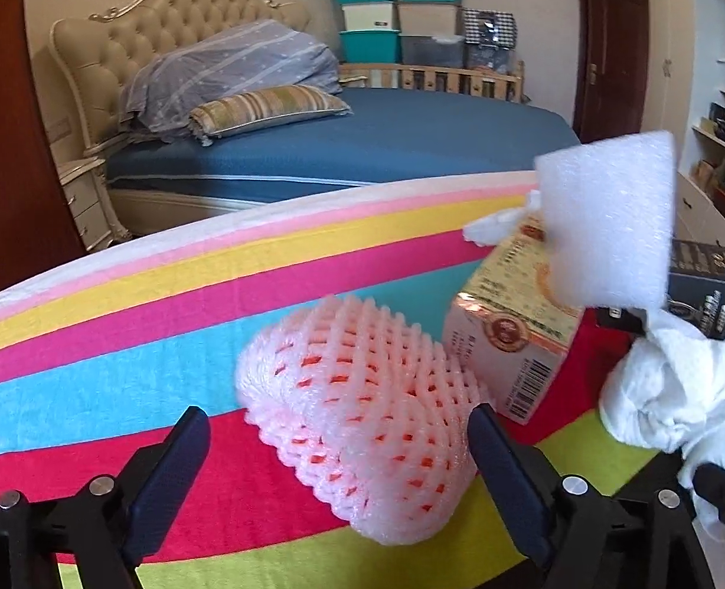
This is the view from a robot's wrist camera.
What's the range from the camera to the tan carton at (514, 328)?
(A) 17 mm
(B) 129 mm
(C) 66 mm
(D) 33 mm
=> B
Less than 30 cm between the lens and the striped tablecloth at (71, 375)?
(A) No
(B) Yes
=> B
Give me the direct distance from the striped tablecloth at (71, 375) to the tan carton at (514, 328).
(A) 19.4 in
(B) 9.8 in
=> B
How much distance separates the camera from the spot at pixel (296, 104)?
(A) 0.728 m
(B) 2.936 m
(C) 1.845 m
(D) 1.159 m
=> D
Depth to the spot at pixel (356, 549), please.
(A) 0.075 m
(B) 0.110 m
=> B
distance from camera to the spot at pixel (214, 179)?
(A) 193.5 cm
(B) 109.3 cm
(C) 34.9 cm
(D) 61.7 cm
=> B
